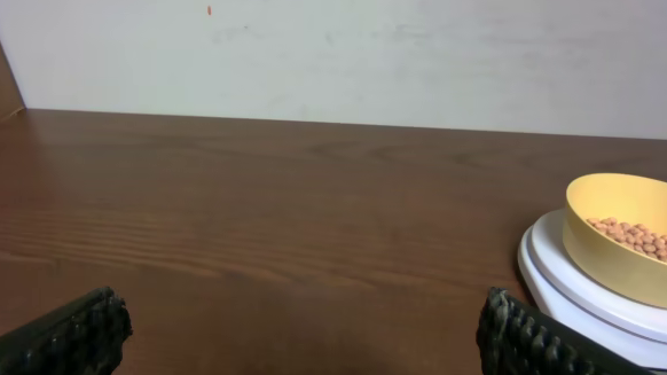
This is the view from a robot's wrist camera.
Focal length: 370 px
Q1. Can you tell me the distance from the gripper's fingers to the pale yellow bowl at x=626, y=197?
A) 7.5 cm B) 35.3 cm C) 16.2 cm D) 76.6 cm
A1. B

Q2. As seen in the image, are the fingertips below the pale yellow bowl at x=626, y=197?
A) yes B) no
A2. A

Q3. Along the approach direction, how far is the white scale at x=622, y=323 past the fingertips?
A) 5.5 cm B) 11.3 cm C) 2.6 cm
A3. B

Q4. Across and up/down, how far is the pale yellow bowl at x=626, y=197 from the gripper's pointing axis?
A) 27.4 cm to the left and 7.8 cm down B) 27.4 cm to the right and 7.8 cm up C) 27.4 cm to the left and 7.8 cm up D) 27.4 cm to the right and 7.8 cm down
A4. D

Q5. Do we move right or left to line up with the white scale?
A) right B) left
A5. A

